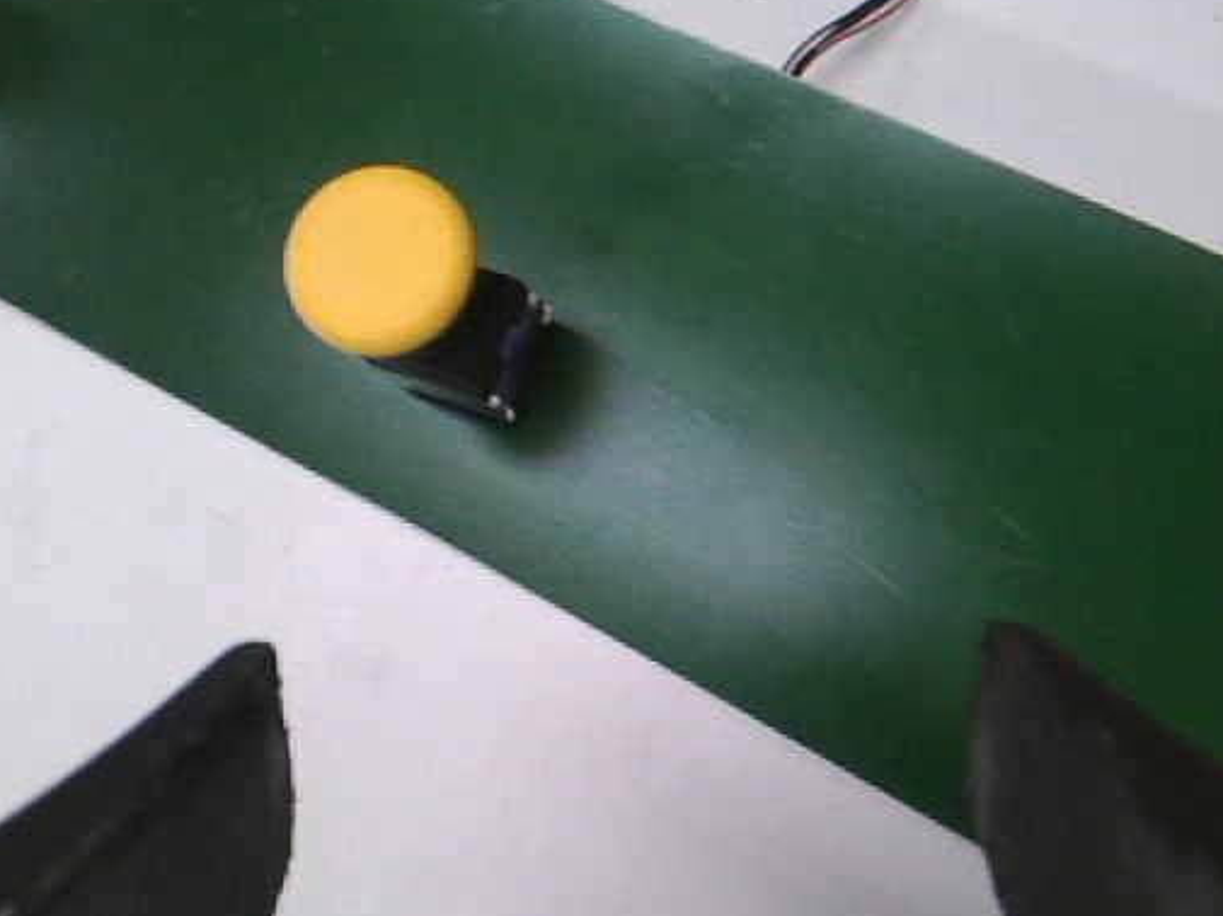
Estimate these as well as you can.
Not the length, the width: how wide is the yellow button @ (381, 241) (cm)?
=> Looks like 3.6 centimeters.
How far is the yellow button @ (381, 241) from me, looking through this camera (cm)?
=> About 21.8 centimeters.
